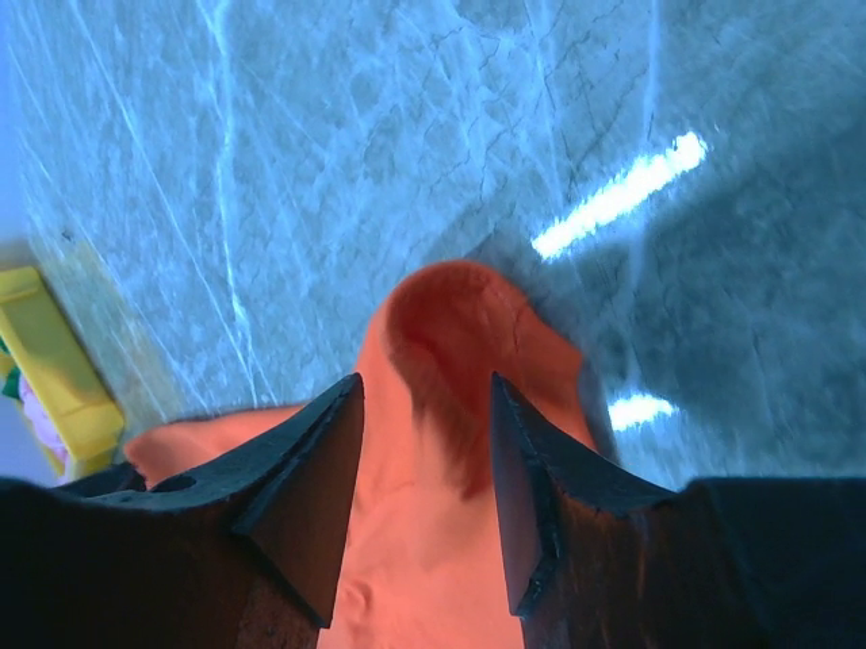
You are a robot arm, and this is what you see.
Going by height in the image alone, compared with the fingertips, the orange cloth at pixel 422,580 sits lower.
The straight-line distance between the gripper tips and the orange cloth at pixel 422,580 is 12 cm.
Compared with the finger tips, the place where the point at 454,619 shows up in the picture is lower.
